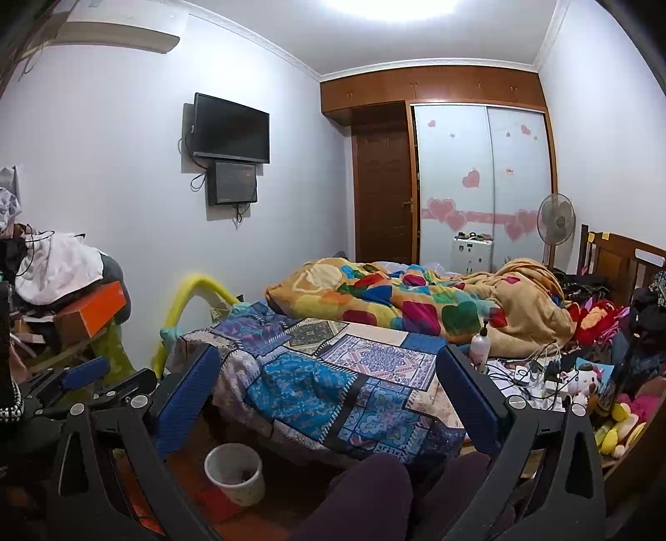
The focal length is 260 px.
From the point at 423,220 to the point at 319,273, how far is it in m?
1.636

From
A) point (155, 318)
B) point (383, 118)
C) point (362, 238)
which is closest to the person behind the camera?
point (155, 318)

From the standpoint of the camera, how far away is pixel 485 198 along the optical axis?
81.77 inches

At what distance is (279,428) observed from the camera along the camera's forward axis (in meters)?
0.580

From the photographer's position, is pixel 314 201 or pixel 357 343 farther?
pixel 314 201

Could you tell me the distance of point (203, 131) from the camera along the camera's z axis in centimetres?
126.4

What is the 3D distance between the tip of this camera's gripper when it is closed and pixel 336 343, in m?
0.707

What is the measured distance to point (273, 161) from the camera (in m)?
2.007

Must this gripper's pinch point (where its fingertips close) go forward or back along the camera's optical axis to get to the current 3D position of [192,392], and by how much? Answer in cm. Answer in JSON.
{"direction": "back", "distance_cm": 3.0}

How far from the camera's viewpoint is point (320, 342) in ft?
2.689

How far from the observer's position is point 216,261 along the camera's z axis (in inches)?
63.97

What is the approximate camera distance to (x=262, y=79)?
1686mm

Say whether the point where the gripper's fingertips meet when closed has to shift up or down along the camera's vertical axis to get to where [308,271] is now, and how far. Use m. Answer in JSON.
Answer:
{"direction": "up", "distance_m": 0.061}

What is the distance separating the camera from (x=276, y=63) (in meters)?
1.774

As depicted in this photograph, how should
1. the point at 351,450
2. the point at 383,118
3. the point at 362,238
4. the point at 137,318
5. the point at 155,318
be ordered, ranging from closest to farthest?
the point at 351,450 → the point at 137,318 → the point at 155,318 → the point at 383,118 → the point at 362,238

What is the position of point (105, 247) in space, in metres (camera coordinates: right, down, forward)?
(-1.090, -0.139, 0.921)

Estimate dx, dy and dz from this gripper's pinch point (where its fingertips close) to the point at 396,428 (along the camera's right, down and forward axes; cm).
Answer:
(16.0, 31.4, 36.9)

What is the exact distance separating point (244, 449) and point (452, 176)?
2.642m

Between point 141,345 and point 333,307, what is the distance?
43.24 inches

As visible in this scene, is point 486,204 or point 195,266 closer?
point 195,266

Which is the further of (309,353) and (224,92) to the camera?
(224,92)

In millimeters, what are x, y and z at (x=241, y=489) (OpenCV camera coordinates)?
(-243, 618, 521)

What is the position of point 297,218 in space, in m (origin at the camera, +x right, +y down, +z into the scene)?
(-0.268, -0.550, 2.423)

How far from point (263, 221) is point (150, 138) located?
112.4 centimetres

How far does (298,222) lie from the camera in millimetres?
2446

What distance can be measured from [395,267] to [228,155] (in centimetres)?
133.8

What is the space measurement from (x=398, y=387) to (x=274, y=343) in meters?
0.431
